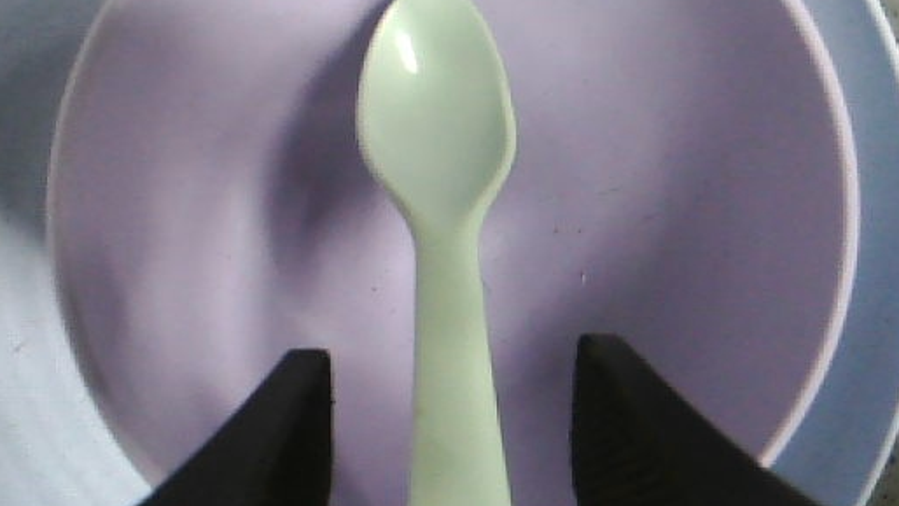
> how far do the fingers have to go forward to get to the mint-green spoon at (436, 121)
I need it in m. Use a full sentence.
The forward offset of the mint-green spoon at (436, 121) from the gripper's fingertips along the gripper's pointing direction is 0.07 meters.
